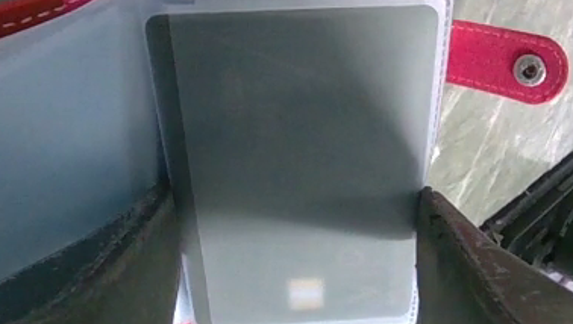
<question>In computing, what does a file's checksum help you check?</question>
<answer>It helps you check whether the file's data has been changed or corrupted.</answer>
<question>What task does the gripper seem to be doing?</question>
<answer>Handling a flat, card-like item</answer>
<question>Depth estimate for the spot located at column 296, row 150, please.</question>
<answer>Somewhere near 13.5cm.</answer>
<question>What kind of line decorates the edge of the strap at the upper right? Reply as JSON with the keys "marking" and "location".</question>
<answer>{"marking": "stitching", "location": "along the strap's edge"}</answer>
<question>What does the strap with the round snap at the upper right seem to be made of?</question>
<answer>Red leather or imitation leather</answer>
